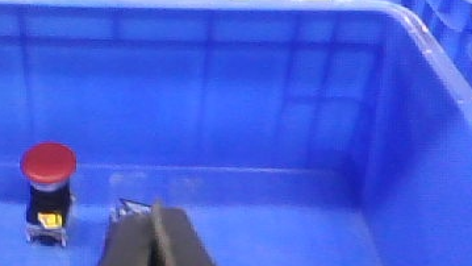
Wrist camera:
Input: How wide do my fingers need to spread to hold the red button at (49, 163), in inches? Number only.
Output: 1.5
